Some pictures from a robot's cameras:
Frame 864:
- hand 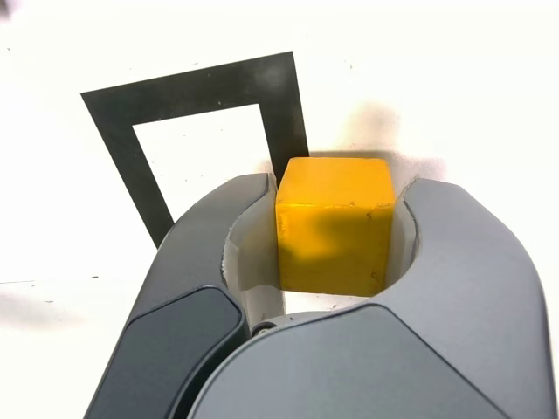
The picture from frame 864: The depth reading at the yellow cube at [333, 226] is 11.1 cm.
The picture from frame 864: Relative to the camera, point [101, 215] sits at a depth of 19.2 cm.
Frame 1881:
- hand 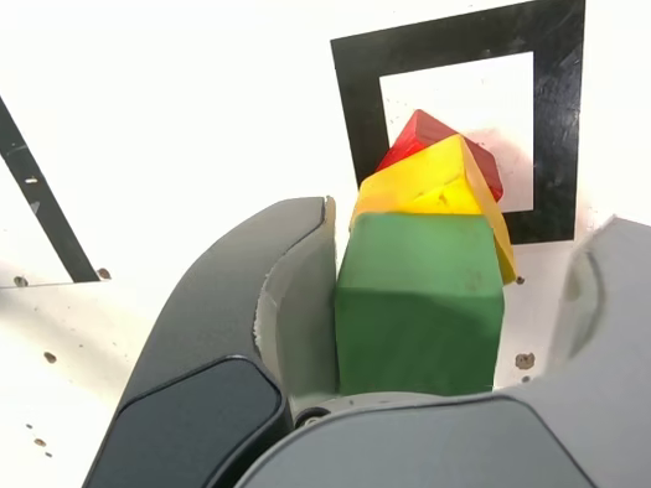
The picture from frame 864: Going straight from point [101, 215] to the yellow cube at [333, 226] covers 14.2 cm.
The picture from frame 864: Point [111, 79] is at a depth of 14.8 cm.
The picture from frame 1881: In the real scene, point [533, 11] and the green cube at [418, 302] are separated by 13.7 cm, point to point.
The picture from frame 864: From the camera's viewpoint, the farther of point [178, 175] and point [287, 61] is point [178, 175].
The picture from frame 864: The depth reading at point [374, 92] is 14.1 cm.
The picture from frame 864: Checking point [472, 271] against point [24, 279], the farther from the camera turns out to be point [24, 279].
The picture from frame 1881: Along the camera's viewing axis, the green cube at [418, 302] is 11.1 cm out.
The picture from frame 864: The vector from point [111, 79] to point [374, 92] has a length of 11.3 cm.
